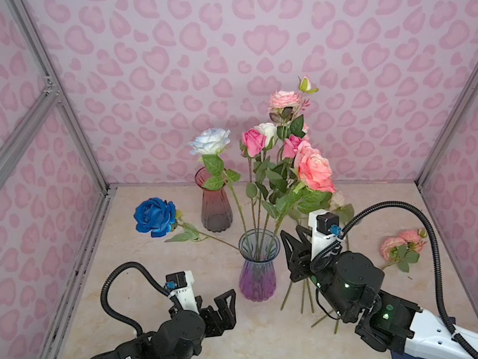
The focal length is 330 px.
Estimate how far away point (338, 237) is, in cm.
55.6
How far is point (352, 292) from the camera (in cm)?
51.1
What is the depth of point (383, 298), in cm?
55.7
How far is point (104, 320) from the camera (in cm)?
91.1
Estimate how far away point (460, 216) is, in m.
1.062
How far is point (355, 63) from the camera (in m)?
0.936
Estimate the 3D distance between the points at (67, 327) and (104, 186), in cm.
52.9
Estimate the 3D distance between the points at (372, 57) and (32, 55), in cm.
90.9
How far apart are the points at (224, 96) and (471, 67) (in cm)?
70.2
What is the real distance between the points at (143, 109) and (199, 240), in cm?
56.5
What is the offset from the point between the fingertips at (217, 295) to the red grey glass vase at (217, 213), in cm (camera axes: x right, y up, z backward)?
-2.4, 18.3, -28.7
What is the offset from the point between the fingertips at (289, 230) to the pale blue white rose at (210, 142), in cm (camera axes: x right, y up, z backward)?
-16.3, 18.0, 0.8
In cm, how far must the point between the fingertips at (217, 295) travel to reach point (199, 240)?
14.9
